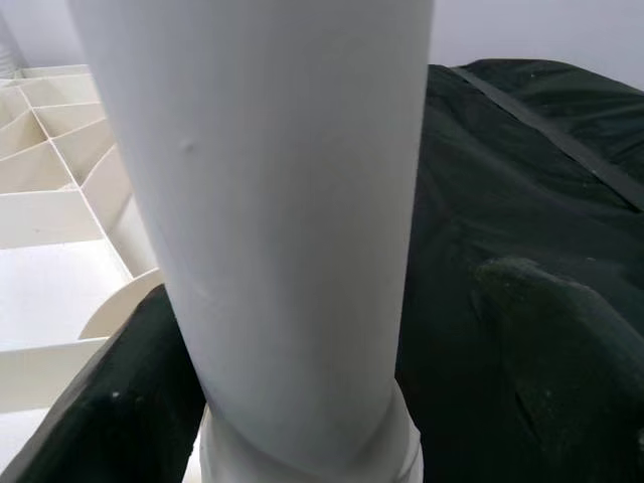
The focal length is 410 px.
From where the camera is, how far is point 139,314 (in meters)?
0.069

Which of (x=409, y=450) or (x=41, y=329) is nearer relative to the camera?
(x=409, y=450)

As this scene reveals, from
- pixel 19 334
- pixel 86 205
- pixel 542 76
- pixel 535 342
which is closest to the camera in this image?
pixel 535 342

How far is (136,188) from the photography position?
0.057 meters

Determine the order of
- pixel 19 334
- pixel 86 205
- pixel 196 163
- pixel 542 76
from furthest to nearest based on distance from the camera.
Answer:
1. pixel 542 76
2. pixel 86 205
3. pixel 19 334
4. pixel 196 163

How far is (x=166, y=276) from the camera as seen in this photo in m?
0.058

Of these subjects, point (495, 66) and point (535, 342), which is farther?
point (495, 66)

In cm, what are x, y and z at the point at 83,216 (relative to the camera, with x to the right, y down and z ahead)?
(-15.2, -1.2, 25.9)

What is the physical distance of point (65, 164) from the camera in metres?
0.306

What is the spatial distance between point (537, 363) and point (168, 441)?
0.062 meters

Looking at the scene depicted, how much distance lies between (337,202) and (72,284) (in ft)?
0.702

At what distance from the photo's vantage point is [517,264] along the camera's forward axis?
8.8cm

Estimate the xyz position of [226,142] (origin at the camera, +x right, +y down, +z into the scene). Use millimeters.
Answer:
(-11, -11, 48)

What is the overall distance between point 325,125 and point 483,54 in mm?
485

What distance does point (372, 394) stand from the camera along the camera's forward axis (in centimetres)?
6.3

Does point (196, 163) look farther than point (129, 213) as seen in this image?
No

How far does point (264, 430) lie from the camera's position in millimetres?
63

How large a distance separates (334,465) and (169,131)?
56 mm

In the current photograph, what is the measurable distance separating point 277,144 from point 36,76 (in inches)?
21.35

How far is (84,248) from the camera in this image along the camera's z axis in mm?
237

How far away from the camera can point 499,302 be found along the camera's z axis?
0.083 metres

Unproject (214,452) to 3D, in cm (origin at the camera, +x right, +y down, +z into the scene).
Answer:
(-1.9, 3.8, 7.2)

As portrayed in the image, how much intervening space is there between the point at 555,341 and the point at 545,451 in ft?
0.063
